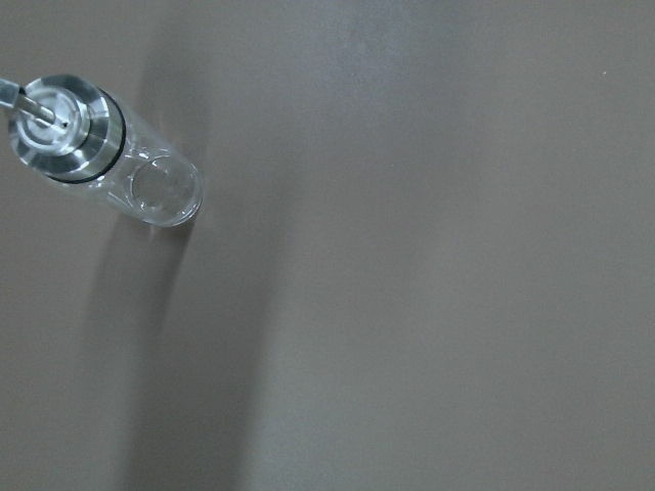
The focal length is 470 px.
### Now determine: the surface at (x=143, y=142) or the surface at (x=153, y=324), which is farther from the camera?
The surface at (x=153, y=324).

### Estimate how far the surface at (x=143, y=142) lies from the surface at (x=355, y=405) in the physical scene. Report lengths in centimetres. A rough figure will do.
26 cm.

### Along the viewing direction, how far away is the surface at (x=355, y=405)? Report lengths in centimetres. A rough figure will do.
39 cm.

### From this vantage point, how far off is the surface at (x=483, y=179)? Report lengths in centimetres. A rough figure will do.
40 cm.

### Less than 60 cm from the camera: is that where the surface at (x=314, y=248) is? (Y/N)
Y.

